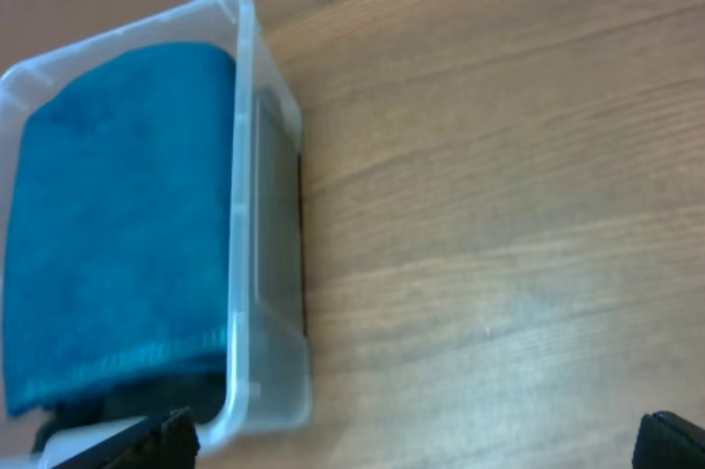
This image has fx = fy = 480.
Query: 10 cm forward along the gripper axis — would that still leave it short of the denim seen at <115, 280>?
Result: Yes
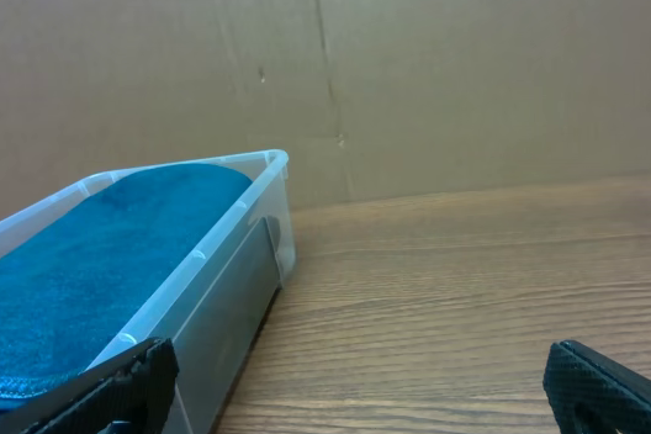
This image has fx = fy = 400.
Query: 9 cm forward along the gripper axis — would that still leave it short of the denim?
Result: Yes
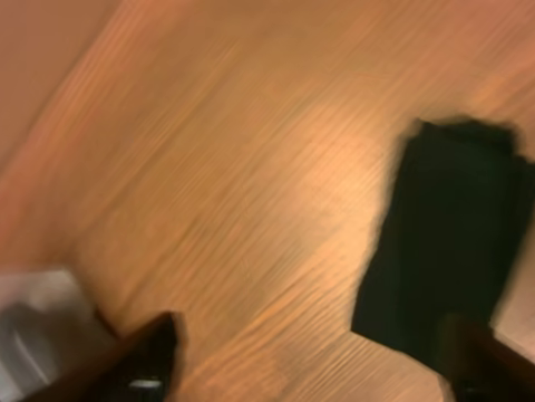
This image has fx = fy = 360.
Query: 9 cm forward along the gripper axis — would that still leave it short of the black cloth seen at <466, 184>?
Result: Yes
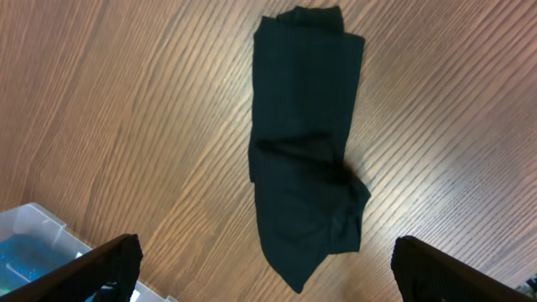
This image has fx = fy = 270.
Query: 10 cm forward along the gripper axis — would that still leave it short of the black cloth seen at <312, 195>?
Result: Yes
